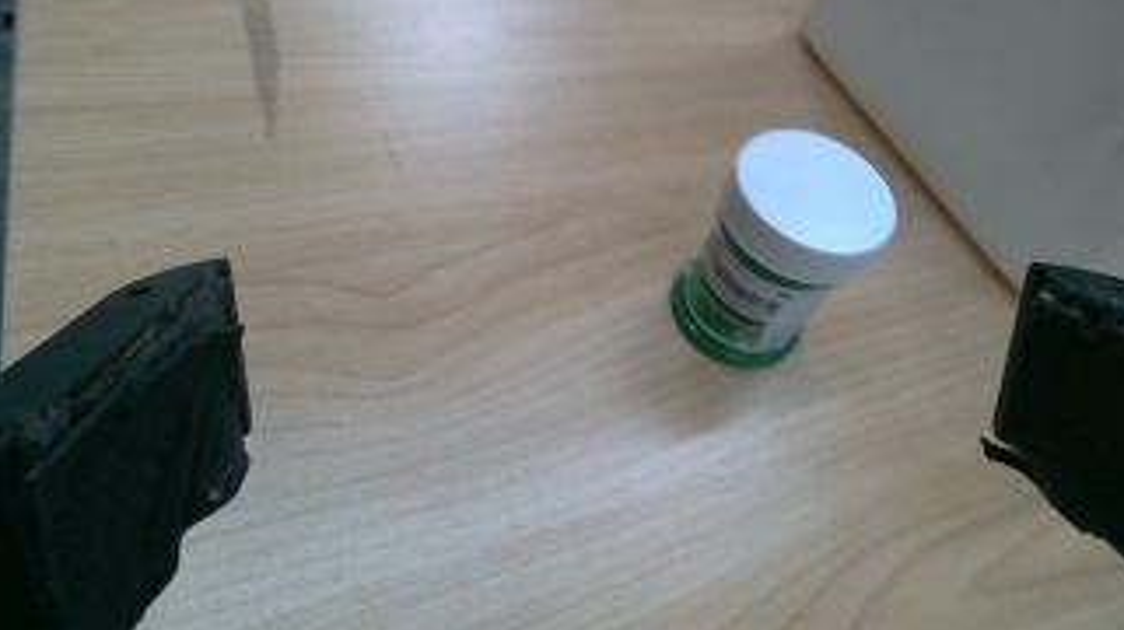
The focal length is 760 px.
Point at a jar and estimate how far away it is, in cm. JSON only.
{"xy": [779, 271], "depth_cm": 17.8}
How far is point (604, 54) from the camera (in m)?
0.286
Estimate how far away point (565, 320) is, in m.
0.211
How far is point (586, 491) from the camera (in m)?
0.182
